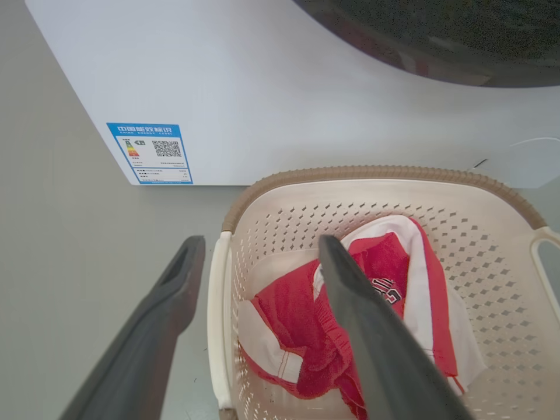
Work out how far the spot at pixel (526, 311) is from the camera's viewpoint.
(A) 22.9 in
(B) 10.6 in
B
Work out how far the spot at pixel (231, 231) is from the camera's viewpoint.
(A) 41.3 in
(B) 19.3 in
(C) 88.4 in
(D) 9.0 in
D
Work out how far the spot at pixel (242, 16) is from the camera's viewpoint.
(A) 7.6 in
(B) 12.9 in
A
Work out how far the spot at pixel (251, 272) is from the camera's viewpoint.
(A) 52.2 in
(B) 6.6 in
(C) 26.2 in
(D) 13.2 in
D
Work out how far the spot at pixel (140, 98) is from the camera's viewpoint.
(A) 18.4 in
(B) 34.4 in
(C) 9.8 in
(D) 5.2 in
C
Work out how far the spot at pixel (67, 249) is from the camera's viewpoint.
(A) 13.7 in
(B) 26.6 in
A
